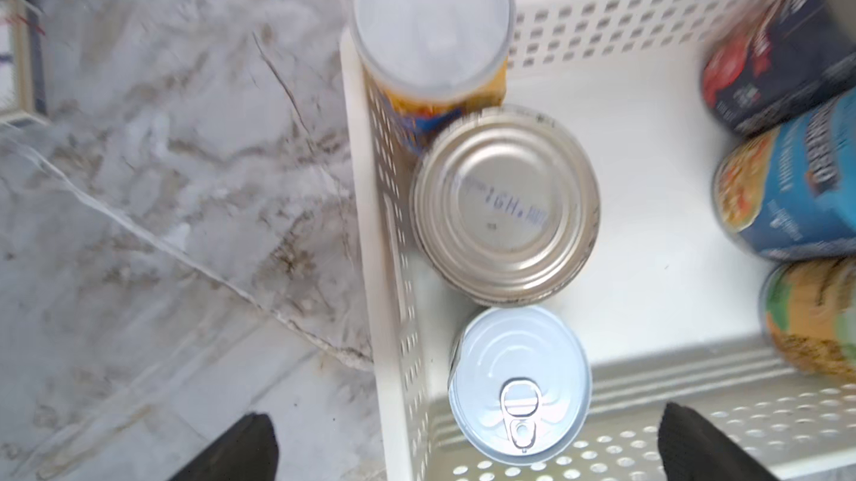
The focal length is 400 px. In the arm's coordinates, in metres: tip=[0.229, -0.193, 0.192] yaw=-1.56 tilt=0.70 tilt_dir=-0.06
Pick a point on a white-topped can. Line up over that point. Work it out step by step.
White-topped can: at (518, 384)
Where the gripper would land: (454, 362)
Gap right in the picture ~ 0.034 m
Gap up in the picture ~ -0.010 m
Picture right, in the arm's axes = (cos(yaw), sin(yaw)) = (cos(-1.56), sin(-1.56)) = (0.011, -1.000)
Picture up, in the arm's axes = (-sin(yaw), cos(yaw)) = (1.000, 0.011)
Move = gap right * picture right + gap up * picture up = 0.034 * (0.011, -1.000) + (-0.010) * (1.000, 0.011) = (-0.010, -0.034) m
New position = tip + move = (0.229, -0.193) + (-0.010, -0.034) = (0.219, -0.227) m
Length of the move = sqrt((-0.010)**2 + (-0.034)**2) = 0.035 m
Lined up before the move (within 0.02 m)? 0.035 >= 0.02, so no
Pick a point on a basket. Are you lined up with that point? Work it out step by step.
Basket: at (615, 17)
Where the gripper would land: (454, 362)
Gap right in the picture ~ 0.101 m
Gap up in the picture ~ 0.192 m
Picture right, in the arm's axes = (cos(yaw), sin(yaw)) = (cos(-1.56), sin(-1.56)) = (0.011, -1.000)
Picture up, in the arm's axes = (-sin(yaw), cos(yaw)) = (1.000, 0.011)
Move = gap right * picture right + gap up * picture up = 0.101 * (0.011, -1.000) + 0.192 * (1.000, 0.011) = (0.193, -0.099) m
New position = tip + move = (0.229, -0.193) + (0.193, -0.099) = (0.422, -0.292) m
Length of the move = sqrt(0.193**2 + (-0.099)**2) = 0.217 m
Lined up (within 0.02 m)? 0.217 >= 0.02, so no
